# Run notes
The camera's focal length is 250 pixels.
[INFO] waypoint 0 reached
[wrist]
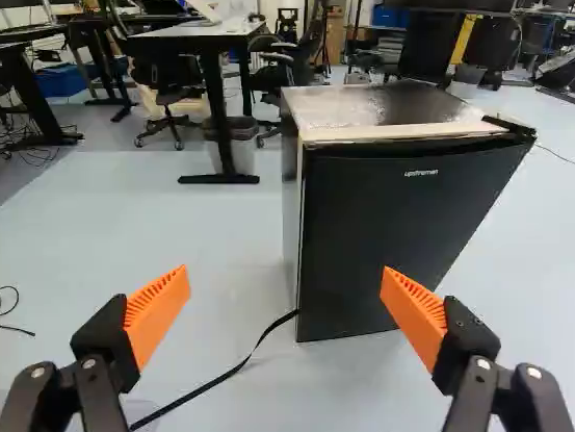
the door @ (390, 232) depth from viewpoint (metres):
0.60
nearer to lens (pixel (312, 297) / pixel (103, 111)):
pixel (312, 297)
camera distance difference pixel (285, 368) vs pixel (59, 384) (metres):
0.75
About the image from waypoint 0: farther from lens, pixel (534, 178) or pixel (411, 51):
pixel (411, 51)
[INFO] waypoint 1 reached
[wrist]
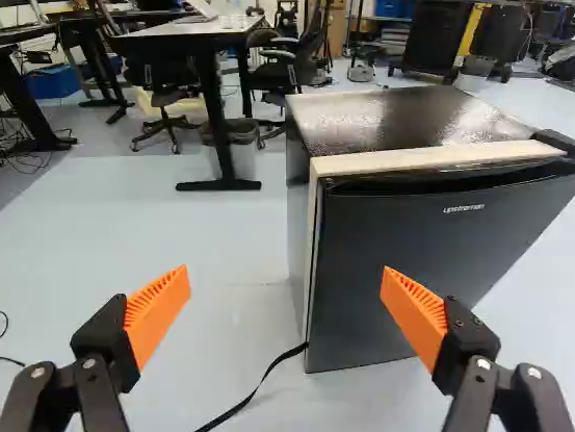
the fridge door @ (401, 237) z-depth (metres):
0.43
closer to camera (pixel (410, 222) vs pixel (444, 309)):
pixel (444, 309)
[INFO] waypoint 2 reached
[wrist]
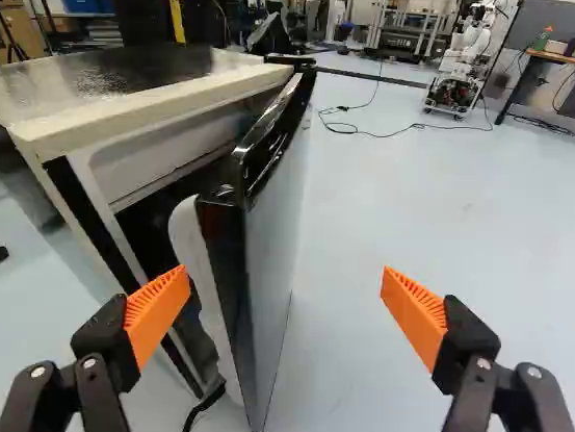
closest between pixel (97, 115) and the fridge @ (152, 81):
pixel (97, 115)
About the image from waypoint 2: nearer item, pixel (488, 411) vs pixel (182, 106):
pixel (488, 411)
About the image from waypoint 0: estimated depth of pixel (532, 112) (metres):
3.11
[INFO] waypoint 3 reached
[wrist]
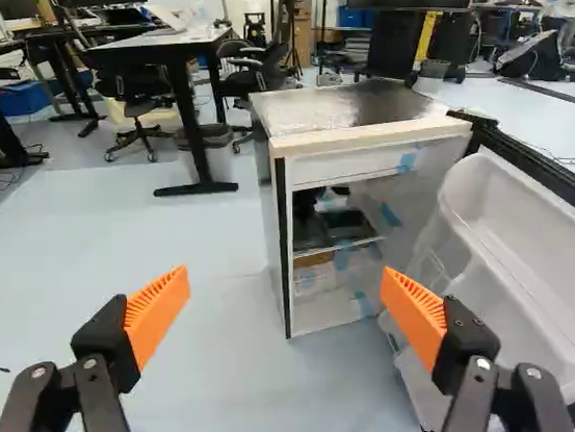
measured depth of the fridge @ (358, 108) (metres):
0.60
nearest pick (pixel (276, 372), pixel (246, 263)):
pixel (276, 372)
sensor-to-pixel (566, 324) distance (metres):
0.35
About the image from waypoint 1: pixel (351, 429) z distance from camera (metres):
0.73
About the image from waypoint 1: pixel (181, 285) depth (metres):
0.17
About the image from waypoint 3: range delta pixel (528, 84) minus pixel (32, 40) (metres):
2.47
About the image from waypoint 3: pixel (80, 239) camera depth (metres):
1.34
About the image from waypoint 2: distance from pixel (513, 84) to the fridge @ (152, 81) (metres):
4.13
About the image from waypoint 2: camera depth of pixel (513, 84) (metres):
2.92
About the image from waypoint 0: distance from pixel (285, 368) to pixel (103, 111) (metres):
3.34
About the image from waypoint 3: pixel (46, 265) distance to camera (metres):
1.21
